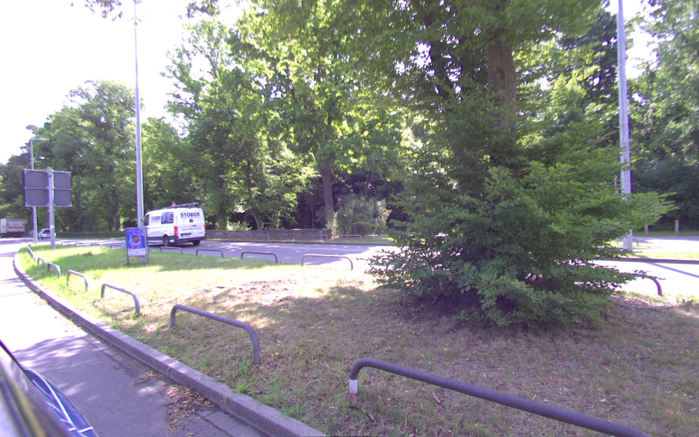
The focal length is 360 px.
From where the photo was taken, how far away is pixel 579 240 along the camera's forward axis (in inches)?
146

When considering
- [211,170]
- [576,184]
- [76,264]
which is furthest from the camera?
[211,170]

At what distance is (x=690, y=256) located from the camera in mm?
9933

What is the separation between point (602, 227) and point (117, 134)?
58116mm

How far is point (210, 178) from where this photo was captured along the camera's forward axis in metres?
33.3

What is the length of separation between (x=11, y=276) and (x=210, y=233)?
10278mm

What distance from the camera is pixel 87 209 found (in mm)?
62348

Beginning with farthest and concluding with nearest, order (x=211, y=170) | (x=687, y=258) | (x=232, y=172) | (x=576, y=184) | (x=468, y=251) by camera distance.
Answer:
(x=211, y=170) > (x=232, y=172) > (x=687, y=258) > (x=468, y=251) > (x=576, y=184)

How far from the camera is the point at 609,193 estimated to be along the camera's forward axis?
4.34m

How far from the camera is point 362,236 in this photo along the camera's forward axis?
26.2 metres

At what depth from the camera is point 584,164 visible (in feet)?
12.3

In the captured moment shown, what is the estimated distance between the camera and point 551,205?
371 centimetres

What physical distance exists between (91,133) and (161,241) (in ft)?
122

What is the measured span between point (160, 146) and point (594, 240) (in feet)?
112

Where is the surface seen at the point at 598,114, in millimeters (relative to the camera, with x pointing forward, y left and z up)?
(4276, -2997, 1180)

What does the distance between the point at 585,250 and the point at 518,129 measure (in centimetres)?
180

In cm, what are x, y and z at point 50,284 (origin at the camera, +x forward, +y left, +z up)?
(852, 690, -154)

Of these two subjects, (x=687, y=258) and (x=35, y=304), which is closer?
(x=35, y=304)

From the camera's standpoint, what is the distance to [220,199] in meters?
32.8

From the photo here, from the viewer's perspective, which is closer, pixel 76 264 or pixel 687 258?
pixel 687 258

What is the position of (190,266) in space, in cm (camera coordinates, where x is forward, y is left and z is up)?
(1090, 459, -144)

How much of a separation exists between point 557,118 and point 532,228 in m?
1.36
